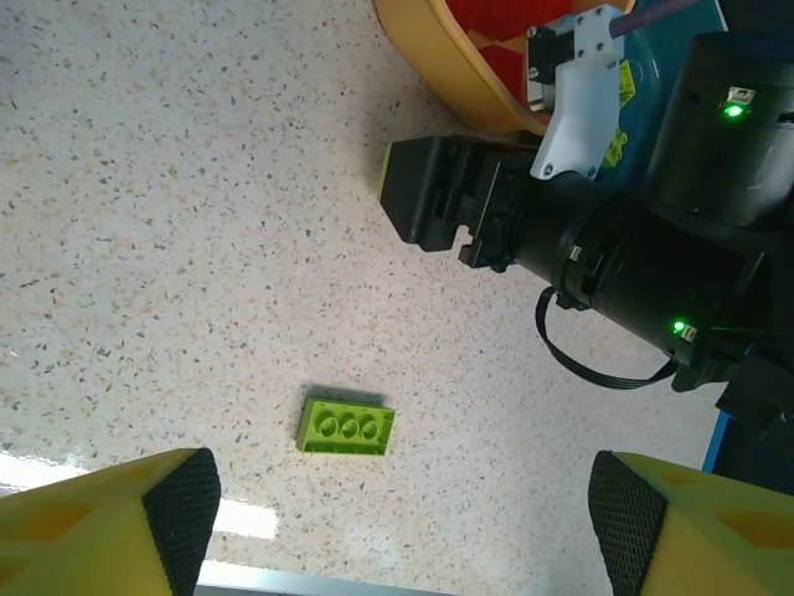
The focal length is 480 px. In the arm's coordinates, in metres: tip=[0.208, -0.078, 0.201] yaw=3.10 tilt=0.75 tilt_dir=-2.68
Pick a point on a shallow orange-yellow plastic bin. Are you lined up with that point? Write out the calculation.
Shallow orange-yellow plastic bin: at (423, 27)
Going straight down, the gripper lands at: (164, 324)
Offset right in the picture ≈ 0.132 m
Offset up in the picture ≈ 0.157 m
Picture right, in the arm's axes = (cos(yaw), sin(yaw)) = (cos(3.10), sin(3.10)) = (-0.999, 0.042)
Picture up, in the arm's axes = (-sin(yaw), cos(yaw)) = (-0.042, -0.999)
Move = offset right * picture right + offset up * picture up = 0.132 * (-0.999, 0.042) + 0.157 * (-0.042, -0.999) = (-0.138, -0.151) m
New position = tip + move = (0.208, -0.078) + (-0.138, -0.151) = (0.070, -0.229) m
Length of the move = sqrt((-0.138)^2 + (-0.151)^2) = 0.205 m
Lined up (within 0.02 m)? 0.205 >= 0.02, so no
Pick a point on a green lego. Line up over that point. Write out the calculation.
Green lego: at (343, 428)
Going straight down, the gripper lands at: (164, 324)
Offset right in the picture ≈ 0.095 m
Offset up in the picture ≈ -0.076 m
Picture right, in the arm's axes = (cos(yaw), sin(yaw)) = (cos(3.10), sin(3.10)) = (-0.999, 0.042)
Picture up, in the arm's axes = (-sin(yaw), cos(yaw)) = (-0.042, -0.999)
Move = offset right * picture right + offset up * picture up = 0.095 * (-0.999, 0.042) + (-0.076) * (-0.042, -0.999) = (-0.092, 0.080) m
New position = tip + move = (0.208, -0.078) + (-0.092, 0.080) = (0.116, 0.002) m
Length of the move = sqrt((-0.092)^2 + 0.080^2) = 0.122 m
Lined up before moving (within 0.02 m)? 0.122 >= 0.02, so no
